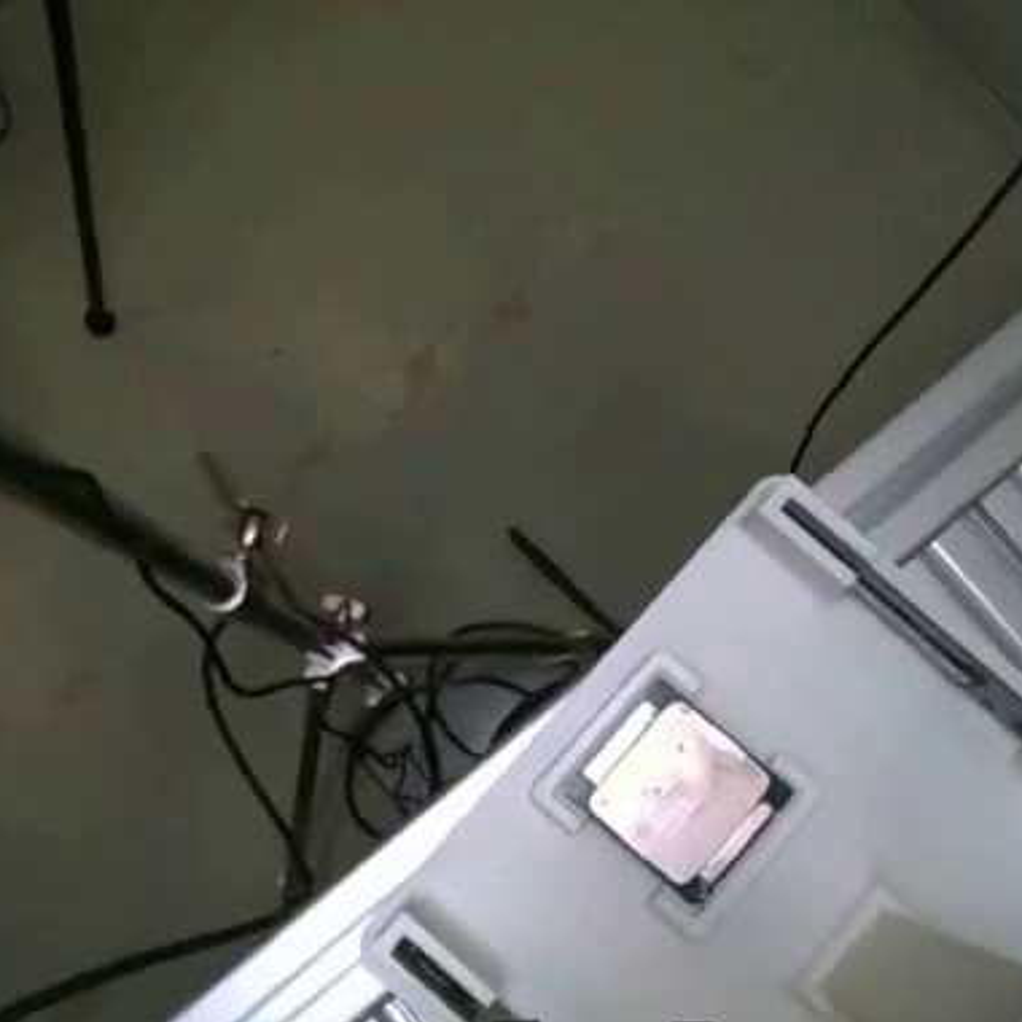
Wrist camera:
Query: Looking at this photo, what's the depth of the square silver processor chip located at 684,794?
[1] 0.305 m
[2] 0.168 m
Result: [1]
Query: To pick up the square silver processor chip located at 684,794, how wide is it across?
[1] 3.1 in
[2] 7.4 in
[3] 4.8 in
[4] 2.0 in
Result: [4]
